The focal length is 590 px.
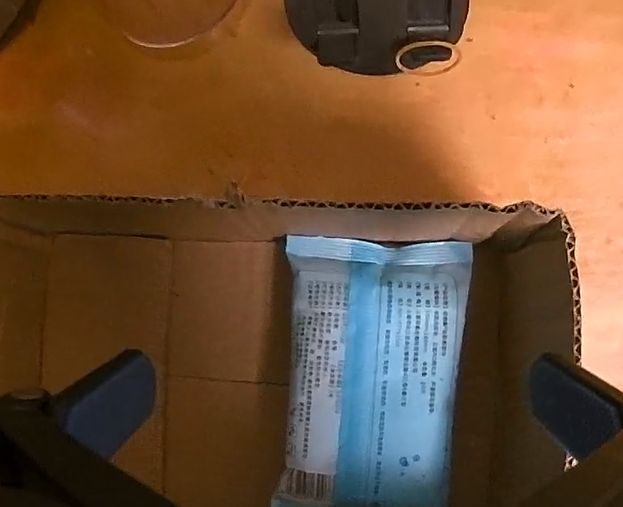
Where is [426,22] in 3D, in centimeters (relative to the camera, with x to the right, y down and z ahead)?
(4.5, -9.1, 22.0)

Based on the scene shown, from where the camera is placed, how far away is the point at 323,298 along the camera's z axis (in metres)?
0.229

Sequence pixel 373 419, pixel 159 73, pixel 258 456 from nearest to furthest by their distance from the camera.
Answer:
pixel 373 419
pixel 258 456
pixel 159 73

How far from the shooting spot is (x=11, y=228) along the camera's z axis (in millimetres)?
234

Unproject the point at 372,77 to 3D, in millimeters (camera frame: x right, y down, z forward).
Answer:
(28, -82, 267)

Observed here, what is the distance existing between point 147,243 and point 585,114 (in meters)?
0.213

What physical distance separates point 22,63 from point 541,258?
0.911ft

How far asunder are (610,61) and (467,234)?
0.131 m

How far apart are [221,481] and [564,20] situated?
10.76 inches

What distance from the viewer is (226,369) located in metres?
0.252

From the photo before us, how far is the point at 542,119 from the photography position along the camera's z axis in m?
0.256

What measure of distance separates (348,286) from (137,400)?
0.124 metres

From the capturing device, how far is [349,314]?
0.225m

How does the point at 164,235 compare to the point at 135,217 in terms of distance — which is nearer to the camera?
the point at 135,217

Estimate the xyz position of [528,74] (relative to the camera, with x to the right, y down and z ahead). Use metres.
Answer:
(0.103, -0.084, 0.259)

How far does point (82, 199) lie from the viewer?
0.194m

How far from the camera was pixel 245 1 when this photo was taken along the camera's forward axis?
27.2cm

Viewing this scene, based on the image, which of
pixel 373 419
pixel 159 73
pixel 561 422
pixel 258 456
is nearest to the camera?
pixel 561 422

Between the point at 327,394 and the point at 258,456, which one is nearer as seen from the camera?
the point at 327,394

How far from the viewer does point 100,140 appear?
277 millimetres

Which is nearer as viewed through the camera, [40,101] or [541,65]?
[541,65]

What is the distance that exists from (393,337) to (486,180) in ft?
0.283

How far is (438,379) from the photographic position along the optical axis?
0.220 meters
